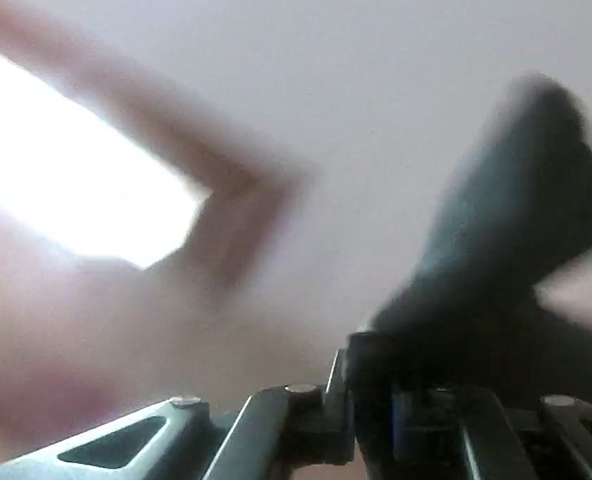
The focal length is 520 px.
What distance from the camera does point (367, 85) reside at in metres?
0.417

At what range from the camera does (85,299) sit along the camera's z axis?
16.79 inches

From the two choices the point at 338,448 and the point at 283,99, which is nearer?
the point at 338,448

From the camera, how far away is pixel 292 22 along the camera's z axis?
421mm

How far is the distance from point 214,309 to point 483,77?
0.967ft

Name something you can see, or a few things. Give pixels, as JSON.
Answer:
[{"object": "black garment", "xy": [518, 207]}]

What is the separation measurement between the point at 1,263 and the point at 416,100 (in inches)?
15.54

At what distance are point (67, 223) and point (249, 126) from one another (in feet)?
0.596

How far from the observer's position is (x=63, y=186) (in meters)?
0.435

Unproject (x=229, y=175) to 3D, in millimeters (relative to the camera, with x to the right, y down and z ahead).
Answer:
(-57, -55, 440)

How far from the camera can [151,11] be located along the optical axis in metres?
0.439

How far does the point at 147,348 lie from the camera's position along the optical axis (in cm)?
42.6

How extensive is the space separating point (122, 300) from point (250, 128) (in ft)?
0.595

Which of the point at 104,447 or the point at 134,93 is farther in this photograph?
the point at 134,93

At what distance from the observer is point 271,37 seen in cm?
42.6

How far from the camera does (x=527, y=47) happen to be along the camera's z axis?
382mm

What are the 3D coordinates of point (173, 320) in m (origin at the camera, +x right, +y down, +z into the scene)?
(-0.104, 0.067, 0.429)
